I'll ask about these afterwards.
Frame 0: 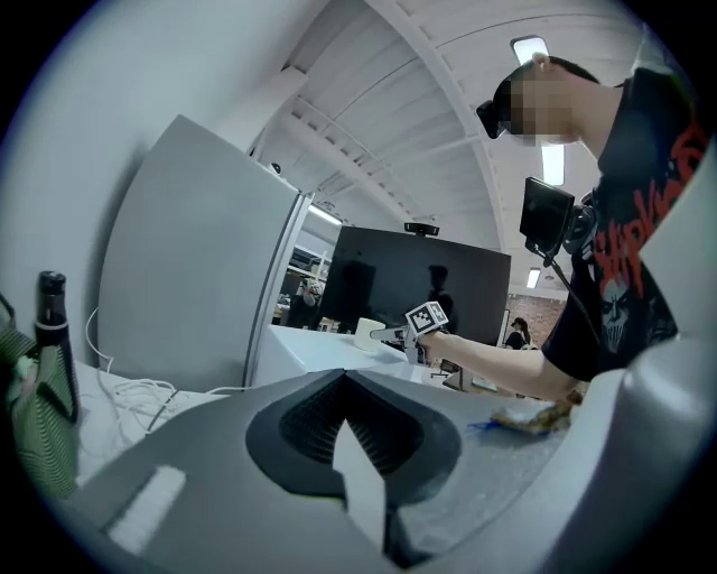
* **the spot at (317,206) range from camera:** 113.8 in
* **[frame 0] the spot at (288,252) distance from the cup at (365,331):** 15.2 in
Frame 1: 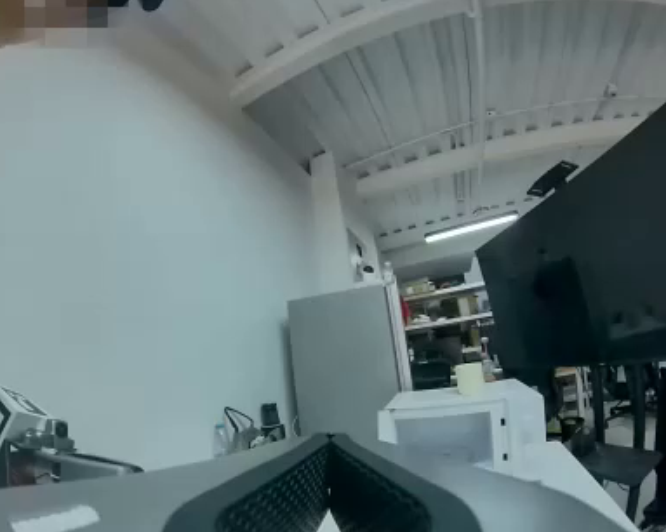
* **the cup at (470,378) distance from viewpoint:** 28.1 in
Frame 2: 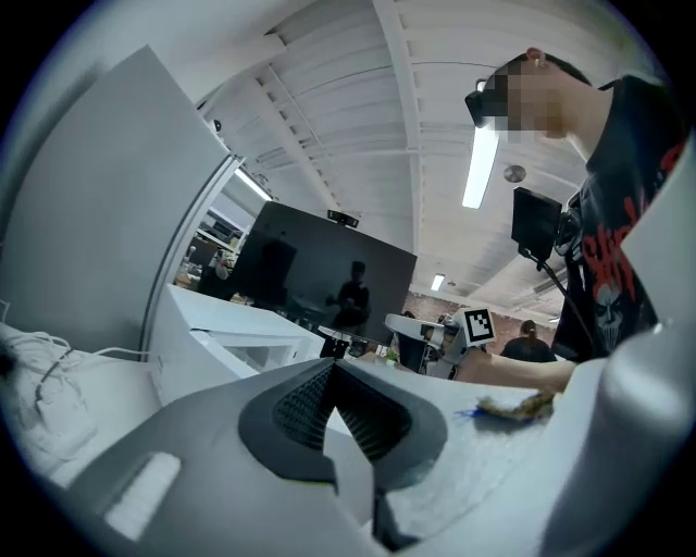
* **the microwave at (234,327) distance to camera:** 12.1 in
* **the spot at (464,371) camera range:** 8.7 in
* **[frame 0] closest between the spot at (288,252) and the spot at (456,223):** the spot at (288,252)
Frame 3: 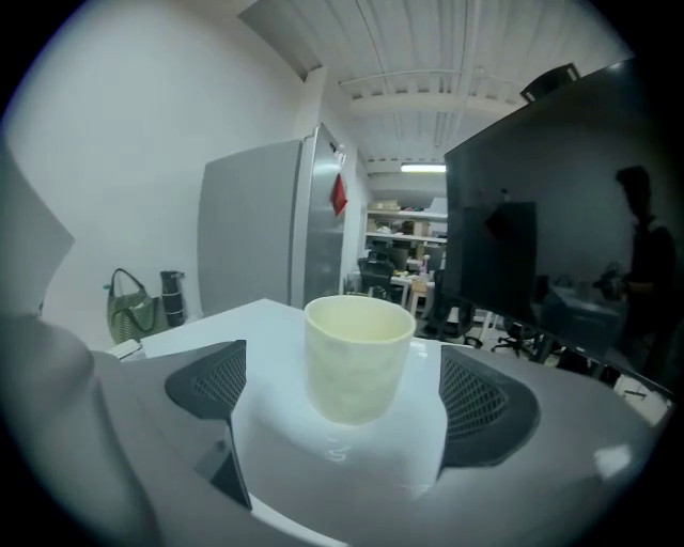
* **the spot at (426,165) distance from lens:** 81.3 in
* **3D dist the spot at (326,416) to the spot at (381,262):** 78.3 in
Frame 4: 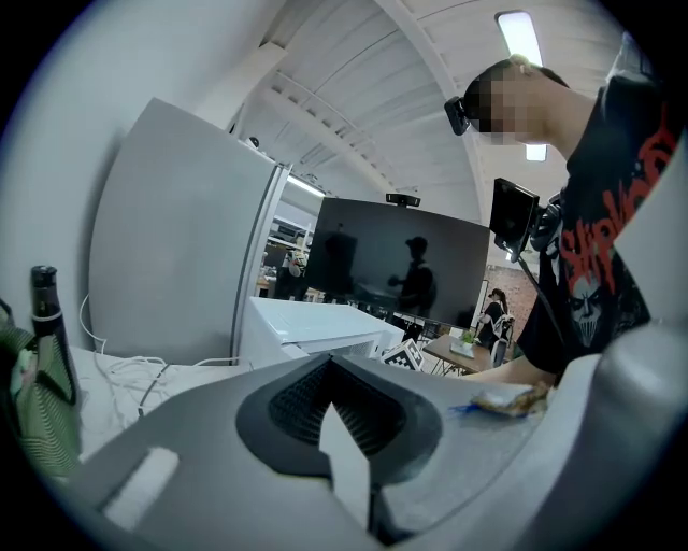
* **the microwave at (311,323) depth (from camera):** 15.9 in
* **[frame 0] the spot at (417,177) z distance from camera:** 80.6 in
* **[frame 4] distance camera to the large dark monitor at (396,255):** 40.6 in
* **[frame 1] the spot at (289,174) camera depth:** 80.6 in
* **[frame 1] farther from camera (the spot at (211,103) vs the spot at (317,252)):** the spot at (317,252)
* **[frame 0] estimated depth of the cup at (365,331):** 20.4 in
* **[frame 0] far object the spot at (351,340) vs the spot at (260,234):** the spot at (351,340)
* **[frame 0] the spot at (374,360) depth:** 17.6 in
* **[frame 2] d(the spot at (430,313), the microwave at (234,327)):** 197.9 in
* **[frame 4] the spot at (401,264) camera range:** 40.2 in
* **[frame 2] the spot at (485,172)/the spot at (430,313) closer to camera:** the spot at (485,172)
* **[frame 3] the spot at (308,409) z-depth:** 4.3 in
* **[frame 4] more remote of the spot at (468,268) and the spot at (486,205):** the spot at (486,205)
